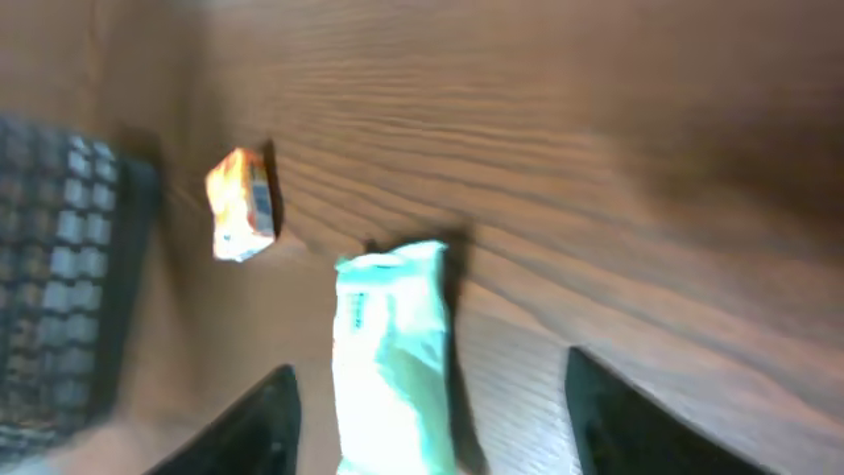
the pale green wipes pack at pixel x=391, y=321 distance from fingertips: 116 mm
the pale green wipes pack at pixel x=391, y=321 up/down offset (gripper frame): 54 mm down
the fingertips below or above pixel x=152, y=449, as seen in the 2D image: above
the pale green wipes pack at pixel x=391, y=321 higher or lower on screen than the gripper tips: higher
